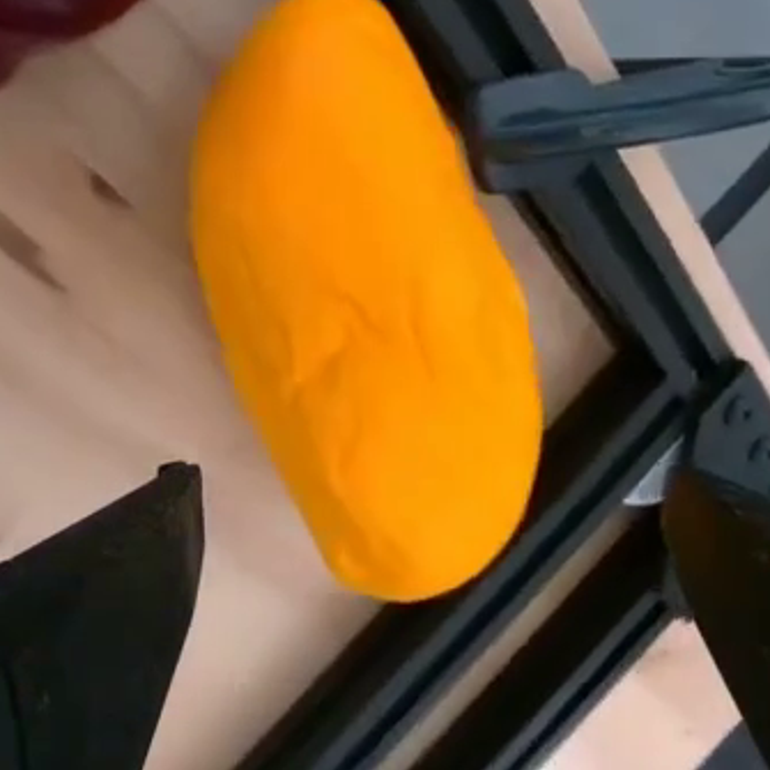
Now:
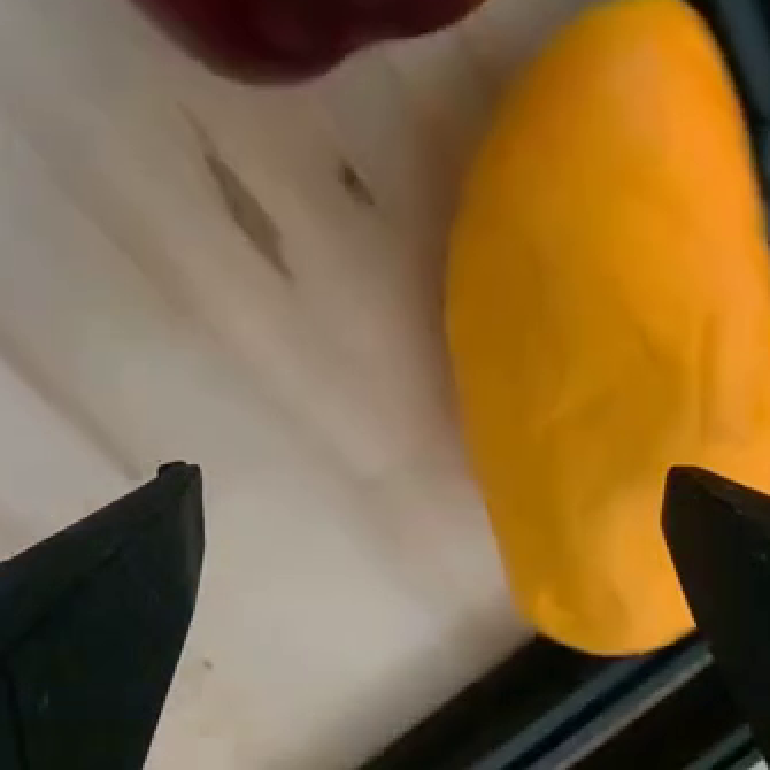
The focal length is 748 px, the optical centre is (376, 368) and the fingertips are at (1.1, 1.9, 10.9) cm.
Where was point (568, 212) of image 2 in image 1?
[273, 190]
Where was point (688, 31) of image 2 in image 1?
[360, 11]
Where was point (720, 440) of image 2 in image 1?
[448, 379]
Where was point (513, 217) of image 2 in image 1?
[224, 201]
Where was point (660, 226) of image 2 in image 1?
[349, 190]
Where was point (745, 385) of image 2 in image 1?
[468, 329]
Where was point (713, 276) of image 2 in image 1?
[415, 231]
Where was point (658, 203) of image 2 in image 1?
[350, 170]
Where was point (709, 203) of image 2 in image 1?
[398, 164]
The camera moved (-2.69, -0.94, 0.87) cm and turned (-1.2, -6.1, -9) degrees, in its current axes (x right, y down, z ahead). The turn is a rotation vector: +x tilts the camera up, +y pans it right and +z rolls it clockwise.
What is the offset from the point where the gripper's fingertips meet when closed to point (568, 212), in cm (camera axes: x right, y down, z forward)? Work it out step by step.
In image 1: (273, 190)
Lens distortion: small
Without the rotation = (273, 190) rotated by (1.2, 6.1, 9) degrees = (383, 167)
Disparity in x = 383 − 568 = -185 px
Pixels from centre = 383 − 376 = 7 px
Depth = (focal length × move right − pixels from centre × move ahead) ÷ disparity = (748 × (-2.69) − 7 × 0.87) ÷ (-185) = (-2012.12 − 6.09) ÷ (-185) = -2018.21 ÷ (-185) = 10.9 cm
Right of the camera = (x − centre x) × depth ÷ focal length = (568 − 376) × 10.9 ÷ 748 = 2.8 cm
Down from the camera = (y − centre y) × depth ÷ focal length = (212 − 368) × 10.9 ÷ 748 = -2.3 cm
From the fingertips = (right, down, depth) − fingertips = (2.8, -2.3, 10.9) − (1.1, 1.9, 10.9) = (1.7, -4.2, 0.0) cm
Would closing now pinch that exact spot? no
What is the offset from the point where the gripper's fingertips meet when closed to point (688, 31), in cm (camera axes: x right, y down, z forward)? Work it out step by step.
In image 1: (360, 11)
Lens distortion: small
Without the rotation = (360, 11) rotated by (1.2, 6.1, 9) degrees = (498, -3)
Disparity in x = 498 − 688 = -190 px
Pixels from centre = 498 − 376 = 122 px
Depth = (focal length × move right − pixels from centre × move ahead) ÷ disparity = (748 × (-2.69) − 122 × 0.87) ÷ (-190) = (-2012.12 − 106.14) ÷ (-190) = -2118.26 ÷ (-190) = 11.1 cm
Right of the camera = (x − centre x) × depth ÷ focal length = (688 − 376) × 11.1 ÷ 748 = 4.6 cm
Down from the camera = (y − centre y) × depth ÷ focal length = (31 − 368) × 11.1 ÷ 748 = -5.0 cm
From the fingertips = (right, down, depth) − fingertips = (4.6, -5.0, 11.1) − (1.1, 1.9, 10.9) = (3.5, -6.9, 0.2) cm
Would closing now pinch that exact spot? no
